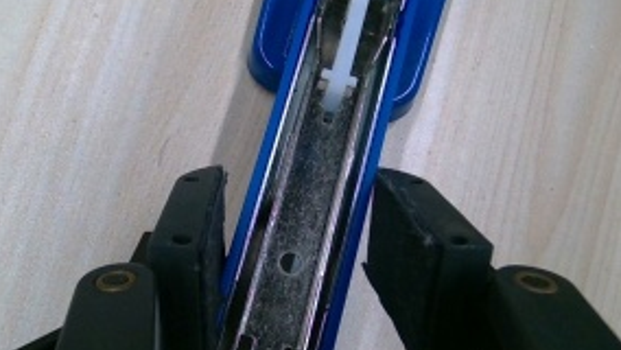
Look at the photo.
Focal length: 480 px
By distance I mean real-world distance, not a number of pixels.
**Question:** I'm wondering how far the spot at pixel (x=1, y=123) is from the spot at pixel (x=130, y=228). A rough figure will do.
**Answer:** Approximately 0.05 m.

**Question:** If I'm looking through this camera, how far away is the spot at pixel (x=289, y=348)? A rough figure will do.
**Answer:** Approximately 0.09 m.

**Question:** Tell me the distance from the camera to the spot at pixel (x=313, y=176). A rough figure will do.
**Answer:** Approximately 0.10 m.

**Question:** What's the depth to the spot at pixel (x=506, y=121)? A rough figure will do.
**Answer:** Approximately 0.15 m.

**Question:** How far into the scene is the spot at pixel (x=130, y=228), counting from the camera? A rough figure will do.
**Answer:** Approximately 0.12 m.

